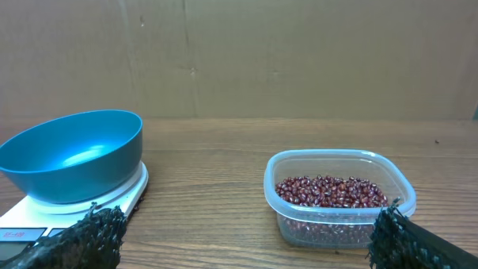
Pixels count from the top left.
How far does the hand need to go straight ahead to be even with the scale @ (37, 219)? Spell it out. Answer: Sixteen centimetres
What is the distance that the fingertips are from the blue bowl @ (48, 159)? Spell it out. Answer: Forty centimetres
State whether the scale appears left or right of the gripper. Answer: Left
